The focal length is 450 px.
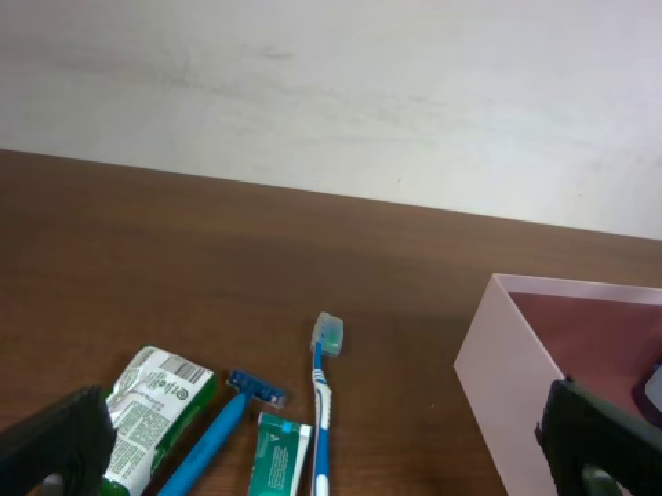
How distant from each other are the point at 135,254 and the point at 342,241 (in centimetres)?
22.0

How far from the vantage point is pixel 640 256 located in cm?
62.1

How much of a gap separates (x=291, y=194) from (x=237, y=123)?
0.116 m

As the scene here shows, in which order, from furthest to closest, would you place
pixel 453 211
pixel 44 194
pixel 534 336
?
pixel 453 211 > pixel 44 194 > pixel 534 336

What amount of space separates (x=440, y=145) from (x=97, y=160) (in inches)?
18.27

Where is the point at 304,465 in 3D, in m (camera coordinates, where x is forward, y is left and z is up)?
(0.265, 0.016, -0.129)

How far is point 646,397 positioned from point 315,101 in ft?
1.512

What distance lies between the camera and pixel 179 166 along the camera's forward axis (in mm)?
610

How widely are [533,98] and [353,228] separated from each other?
0.287 meters

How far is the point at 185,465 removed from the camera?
242mm

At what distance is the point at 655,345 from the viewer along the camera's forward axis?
14.37 inches

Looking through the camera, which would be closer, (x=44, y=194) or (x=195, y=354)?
(x=195, y=354)

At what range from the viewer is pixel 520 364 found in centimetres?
27.2

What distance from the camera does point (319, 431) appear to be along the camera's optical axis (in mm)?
280

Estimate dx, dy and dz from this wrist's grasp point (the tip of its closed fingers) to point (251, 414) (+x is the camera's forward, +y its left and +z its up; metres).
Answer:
(0.198, 0.051, -0.075)

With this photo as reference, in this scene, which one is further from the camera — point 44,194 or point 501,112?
point 501,112

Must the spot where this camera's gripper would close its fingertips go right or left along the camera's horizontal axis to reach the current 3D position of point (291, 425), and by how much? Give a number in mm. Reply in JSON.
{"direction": "left", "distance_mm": 24}

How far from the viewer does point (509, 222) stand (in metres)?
0.652

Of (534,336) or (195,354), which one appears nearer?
(534,336)

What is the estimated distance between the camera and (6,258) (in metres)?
0.389

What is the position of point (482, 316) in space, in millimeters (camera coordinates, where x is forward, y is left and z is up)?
(324, -109, -49)

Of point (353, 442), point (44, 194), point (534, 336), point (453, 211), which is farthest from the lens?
point (453, 211)

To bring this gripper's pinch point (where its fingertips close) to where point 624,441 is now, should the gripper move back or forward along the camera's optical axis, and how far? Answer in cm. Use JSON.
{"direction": "back", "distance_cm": 2.5}

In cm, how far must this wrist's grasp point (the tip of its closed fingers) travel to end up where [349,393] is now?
23.9

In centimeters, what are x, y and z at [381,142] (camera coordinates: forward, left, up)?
(59.9, -6.7, 14.1)

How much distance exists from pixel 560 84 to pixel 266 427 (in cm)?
54.3

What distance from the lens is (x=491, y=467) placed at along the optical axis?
0.288 m
